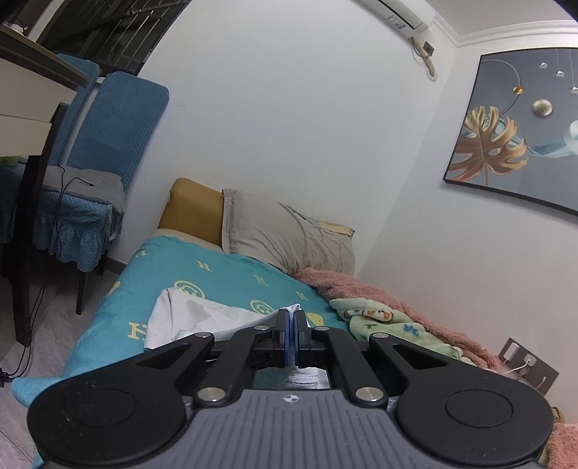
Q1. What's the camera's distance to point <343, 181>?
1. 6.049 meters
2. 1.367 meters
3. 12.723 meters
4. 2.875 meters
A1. 2

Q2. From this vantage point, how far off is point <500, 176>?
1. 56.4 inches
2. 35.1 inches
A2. 2

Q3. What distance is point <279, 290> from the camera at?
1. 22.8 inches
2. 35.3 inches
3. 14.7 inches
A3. 2

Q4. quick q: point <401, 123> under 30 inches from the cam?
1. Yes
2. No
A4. 2

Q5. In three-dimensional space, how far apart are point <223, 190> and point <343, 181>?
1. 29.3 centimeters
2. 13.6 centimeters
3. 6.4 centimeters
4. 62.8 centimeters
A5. 4

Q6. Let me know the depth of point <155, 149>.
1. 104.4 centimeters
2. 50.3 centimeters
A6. 1

